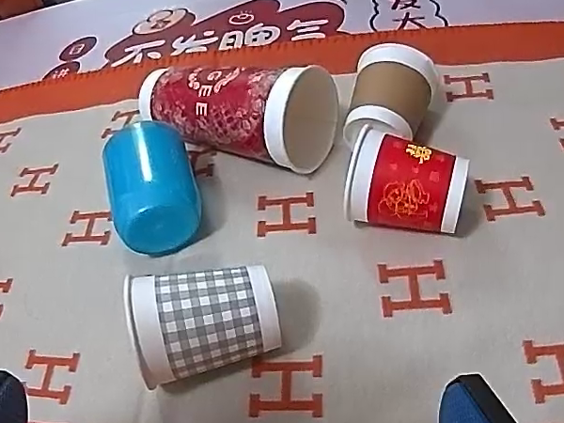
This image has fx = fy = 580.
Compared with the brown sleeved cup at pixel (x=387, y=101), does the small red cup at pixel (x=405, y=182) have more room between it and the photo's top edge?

yes

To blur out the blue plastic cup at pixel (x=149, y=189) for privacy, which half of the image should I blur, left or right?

left

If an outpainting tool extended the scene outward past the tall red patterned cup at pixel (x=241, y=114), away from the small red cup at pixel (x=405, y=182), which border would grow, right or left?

left

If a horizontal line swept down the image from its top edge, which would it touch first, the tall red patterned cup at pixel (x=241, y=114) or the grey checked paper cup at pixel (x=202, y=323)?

the tall red patterned cup

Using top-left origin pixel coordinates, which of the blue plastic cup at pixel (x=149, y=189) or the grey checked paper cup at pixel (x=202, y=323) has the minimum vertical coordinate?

the blue plastic cup

